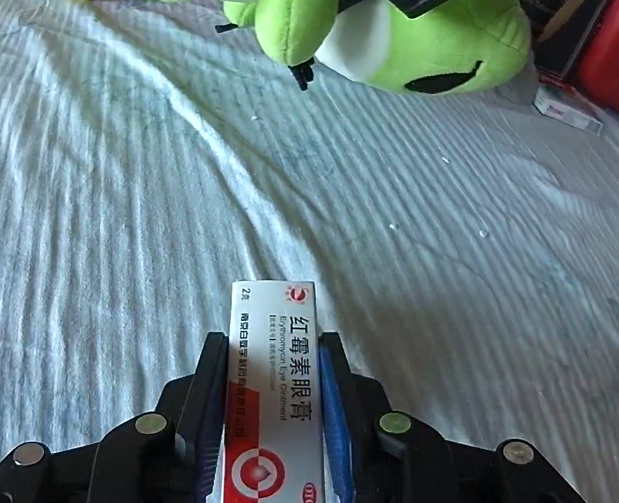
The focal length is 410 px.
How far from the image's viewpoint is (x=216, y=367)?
0.313 feet

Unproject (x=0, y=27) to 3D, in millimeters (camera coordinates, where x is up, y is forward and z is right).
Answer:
(189, 234, -257)

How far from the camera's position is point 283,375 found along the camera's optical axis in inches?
4.08

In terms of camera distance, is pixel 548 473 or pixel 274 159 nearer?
pixel 548 473

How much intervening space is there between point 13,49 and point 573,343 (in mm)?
412

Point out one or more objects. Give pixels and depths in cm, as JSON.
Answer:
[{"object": "medicine box", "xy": [274, 403], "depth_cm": 9.8}, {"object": "white cloth", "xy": [16, 249], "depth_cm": 13.8}]

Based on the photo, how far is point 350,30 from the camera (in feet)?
0.51

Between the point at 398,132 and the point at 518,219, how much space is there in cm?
9.4

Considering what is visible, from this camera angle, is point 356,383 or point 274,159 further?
point 274,159

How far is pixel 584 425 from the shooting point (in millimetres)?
156

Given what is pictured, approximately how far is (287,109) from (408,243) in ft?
0.36

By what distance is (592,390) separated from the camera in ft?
0.56

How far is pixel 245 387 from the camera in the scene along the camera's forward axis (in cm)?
10.0

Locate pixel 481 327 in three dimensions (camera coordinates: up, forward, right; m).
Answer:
(-0.035, 0.175, 0.079)

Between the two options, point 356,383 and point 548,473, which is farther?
point 356,383

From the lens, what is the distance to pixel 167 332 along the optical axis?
138mm

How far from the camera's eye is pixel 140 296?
14.3 centimetres

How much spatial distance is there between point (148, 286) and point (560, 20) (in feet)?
1.61
